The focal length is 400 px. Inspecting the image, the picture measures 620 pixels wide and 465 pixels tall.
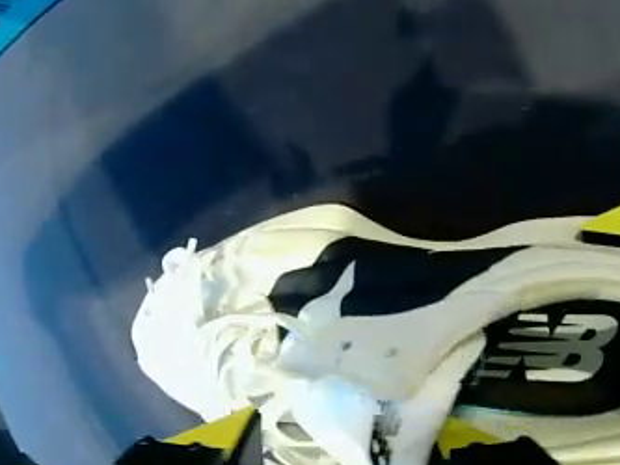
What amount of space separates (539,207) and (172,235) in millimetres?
219

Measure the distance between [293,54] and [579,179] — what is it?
0.525ft

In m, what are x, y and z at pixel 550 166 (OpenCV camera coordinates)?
(0.111, -0.033, 0.157)

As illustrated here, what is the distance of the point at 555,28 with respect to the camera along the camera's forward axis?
0.473ft

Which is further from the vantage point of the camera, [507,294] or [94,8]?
[94,8]

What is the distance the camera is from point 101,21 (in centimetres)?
25.9

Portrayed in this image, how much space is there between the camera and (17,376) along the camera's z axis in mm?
437

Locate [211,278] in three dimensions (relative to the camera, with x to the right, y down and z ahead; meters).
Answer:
(-0.042, 0.019, 0.164)

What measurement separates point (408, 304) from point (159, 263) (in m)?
0.202

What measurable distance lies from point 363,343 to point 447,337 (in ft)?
0.075

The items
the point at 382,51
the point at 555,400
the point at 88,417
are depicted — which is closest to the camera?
the point at 555,400

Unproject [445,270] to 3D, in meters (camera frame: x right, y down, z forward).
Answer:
(0.042, 0.012, 0.118)

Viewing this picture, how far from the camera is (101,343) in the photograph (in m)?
0.310

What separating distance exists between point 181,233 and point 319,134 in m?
0.112

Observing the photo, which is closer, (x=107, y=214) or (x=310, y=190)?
(x=310, y=190)

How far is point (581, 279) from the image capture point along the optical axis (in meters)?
0.093

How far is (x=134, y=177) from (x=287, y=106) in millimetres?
127

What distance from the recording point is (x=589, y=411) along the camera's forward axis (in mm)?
116

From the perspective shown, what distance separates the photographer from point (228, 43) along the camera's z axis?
0.215 metres

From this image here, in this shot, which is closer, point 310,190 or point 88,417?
point 310,190

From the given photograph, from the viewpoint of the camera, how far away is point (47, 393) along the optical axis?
394 mm

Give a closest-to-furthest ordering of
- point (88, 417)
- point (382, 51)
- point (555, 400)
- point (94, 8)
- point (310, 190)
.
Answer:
point (555, 400)
point (382, 51)
point (310, 190)
point (94, 8)
point (88, 417)

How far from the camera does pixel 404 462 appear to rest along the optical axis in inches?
3.31
